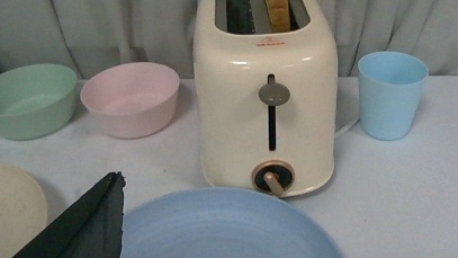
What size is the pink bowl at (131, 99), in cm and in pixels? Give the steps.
True size ~ 11.1 cm
Edges: (81, 100), (176, 100)
Size in the image = 176 - 81 = 95 px
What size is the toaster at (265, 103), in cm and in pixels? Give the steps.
True size ~ 18.3 cm
Edges: (265, 7), (265, 192)
Size in the image = 192 - 7 = 185 px
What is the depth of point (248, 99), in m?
0.37
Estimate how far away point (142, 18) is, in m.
0.56
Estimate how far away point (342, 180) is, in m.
0.47
